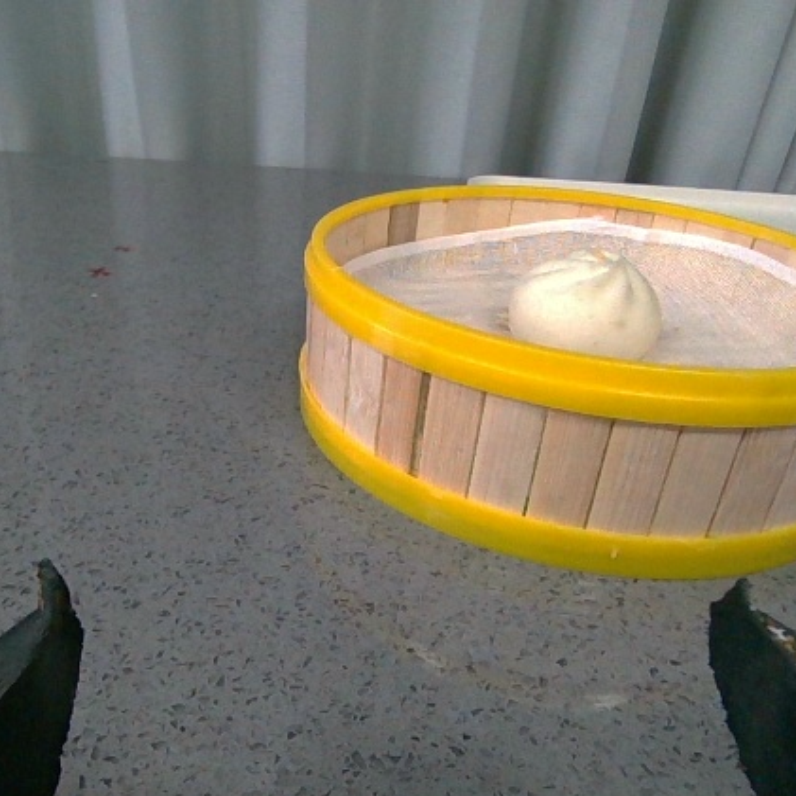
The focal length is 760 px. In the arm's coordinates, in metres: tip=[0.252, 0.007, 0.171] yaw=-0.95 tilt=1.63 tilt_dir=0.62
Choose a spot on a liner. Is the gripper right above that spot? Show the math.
Liner: pixel (776, 312)
Spot straight below the gripper: below the image
Offset right in the image: about 0.193 m
Offset up in the image: about 0.243 m
Image right, in the arm's axes = (cos(yaw), sin(yaw)) = (cos(-0.95), sin(-0.95)) = (0.582, -0.813)
Image up, in the arm's axes = (-sin(yaw), cos(yaw)) = (0.813, 0.582)
Move = offset right * image right + offset up * image up = 0.193 * (0.582, -0.813) + 0.243 * (0.813, 0.582) = (0.310, -0.015) m
New position = tip + move = (0.252, 0.007) + (0.310, -0.015) = (0.562, -0.008) m
Length of the move = sqrt(0.310^2 + (-0.015)^2) = 0.310 m
Lined up (within 0.02 m)? 0.310 >= 0.02, so no
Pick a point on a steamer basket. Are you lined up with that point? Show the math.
Steamer basket: pixel (568, 456)
Spot straight below the gripper: below the image
Offset right in the image: about 0.062 m
Offset up in the image: about 0.109 m
Image right, in the arm's axes = (cos(yaw), sin(yaw)) = (cos(-0.95), sin(-0.95)) = (0.582, -0.813)
Image up, in the arm's axes = (-sin(yaw), cos(yaw)) = (0.813, 0.582)
Move = offset right * image right + offset up * image up = 0.062 * (0.582, -0.813) + 0.109 * (0.813, 0.582) = (0.125, 0.013) m
New position = tip + move = (0.252, 0.007) + (0.125, 0.013) = (0.377, 0.020) m
Length of the move = sqrt(0.125^2 + 0.013^2) = 0.126 m
Lined up (within 0.02 m)? 0.126 >= 0.02, so no
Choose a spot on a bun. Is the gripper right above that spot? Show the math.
Bun: pixel (587, 309)
Spot straight below the gripper: below the image
Offset right in the image: about 0.090 m
Offset up in the image: about 0.189 m
Image right, in the arm's axes = (cos(yaw), sin(yaw)) = (cos(-0.95), sin(-0.95)) = (0.582, -0.813)
Image up, in the arm's axes = (-sin(yaw), cos(yaw)) = (0.813, 0.582)
Move = offset right * image right + offset up * image up = 0.090 * (0.582, -0.813) + 0.189 * (0.813, 0.582) = (0.206, 0.037) m
New position = tip + move = (0.252, 0.007) + (0.206, 0.037) = (0.458, 0.044) m
Length of the move = sqrt(0.206^2 + 0.037^2) = 0.209 m
Lined up (within 0.02 m)? 0.209 >= 0.02, so no
